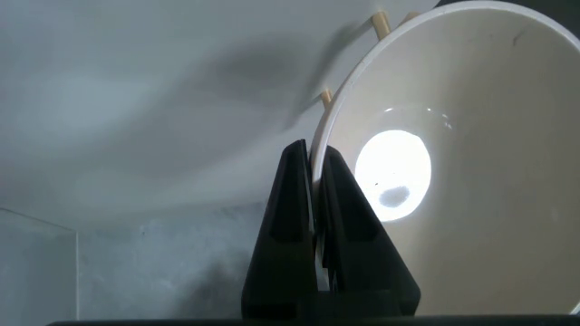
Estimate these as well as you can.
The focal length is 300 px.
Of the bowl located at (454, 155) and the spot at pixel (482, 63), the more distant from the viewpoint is the bowl located at (454, 155).
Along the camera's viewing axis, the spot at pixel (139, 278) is 0.671 metres out.
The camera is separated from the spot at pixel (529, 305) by 0.132 metres.
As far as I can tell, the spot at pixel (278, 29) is 0.174 metres from the camera.
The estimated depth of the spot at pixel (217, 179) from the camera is 0.447 metres.
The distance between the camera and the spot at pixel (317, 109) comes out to 0.303 metres.
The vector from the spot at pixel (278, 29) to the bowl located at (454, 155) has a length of 0.126 metres.
